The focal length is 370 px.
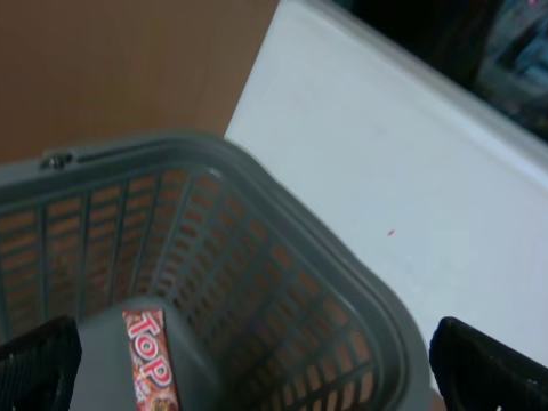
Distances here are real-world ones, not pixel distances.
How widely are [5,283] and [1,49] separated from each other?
234 mm

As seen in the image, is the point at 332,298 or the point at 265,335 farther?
the point at 265,335

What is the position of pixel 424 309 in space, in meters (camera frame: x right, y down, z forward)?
(0.234, 0.164, 0.592)

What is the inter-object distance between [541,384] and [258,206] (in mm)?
294

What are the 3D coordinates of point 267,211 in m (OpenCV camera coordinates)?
(-0.006, 0.006, 0.347)

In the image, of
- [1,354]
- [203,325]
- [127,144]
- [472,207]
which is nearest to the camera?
[1,354]

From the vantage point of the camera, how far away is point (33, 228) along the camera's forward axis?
0.274 meters

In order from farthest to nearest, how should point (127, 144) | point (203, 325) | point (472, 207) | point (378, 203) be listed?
point (378, 203), point (472, 207), point (203, 325), point (127, 144)

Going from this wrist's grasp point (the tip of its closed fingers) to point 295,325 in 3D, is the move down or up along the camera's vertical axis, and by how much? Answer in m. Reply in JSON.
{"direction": "down", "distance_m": 0.084}

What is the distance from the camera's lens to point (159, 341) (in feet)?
1.439

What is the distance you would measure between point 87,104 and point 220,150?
231 millimetres

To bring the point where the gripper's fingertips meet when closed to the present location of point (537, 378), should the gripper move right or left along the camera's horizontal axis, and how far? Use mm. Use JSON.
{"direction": "right", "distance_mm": 52}

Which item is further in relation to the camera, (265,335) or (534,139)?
(534,139)

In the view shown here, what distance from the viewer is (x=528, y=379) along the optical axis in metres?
0.066

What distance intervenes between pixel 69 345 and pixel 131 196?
0.841 feet

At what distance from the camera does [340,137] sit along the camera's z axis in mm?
587

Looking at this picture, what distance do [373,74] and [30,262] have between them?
1.566 ft

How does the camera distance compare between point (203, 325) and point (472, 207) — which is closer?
point (203, 325)

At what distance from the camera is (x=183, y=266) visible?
431mm

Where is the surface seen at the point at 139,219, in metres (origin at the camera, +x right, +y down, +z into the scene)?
(-0.134, 0.014, 0.362)

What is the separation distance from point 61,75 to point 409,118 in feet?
1.465

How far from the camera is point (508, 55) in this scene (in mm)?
548

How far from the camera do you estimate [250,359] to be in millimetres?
417

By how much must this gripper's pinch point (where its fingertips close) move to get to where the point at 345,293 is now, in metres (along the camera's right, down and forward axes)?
(0.067, 0.042, 0.227)

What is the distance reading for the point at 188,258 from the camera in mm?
421

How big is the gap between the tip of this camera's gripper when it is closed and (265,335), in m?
0.315

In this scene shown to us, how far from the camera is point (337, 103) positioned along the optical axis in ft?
1.887
